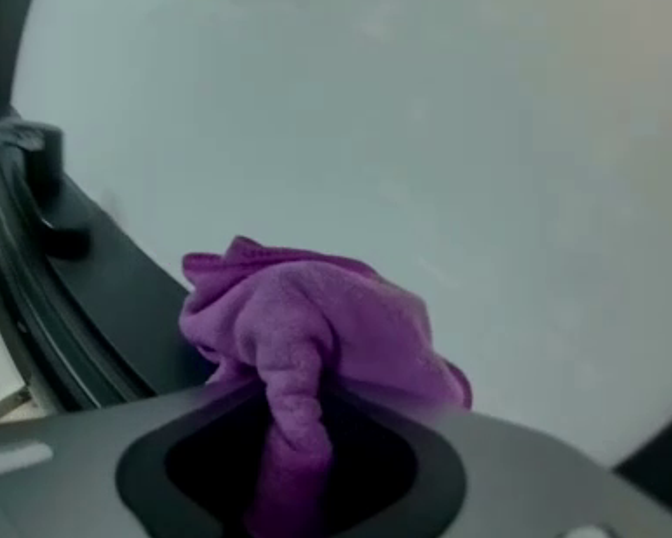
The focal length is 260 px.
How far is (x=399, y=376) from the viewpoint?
0.348ft

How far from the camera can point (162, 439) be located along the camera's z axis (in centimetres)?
5.1

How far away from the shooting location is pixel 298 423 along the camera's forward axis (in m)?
0.09

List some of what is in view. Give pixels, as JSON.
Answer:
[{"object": "cloth", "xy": [305, 324]}]

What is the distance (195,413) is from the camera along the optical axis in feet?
0.21

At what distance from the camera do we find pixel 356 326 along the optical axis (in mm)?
103

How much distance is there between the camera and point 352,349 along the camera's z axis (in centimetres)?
10.3

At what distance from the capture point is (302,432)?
0.09 metres
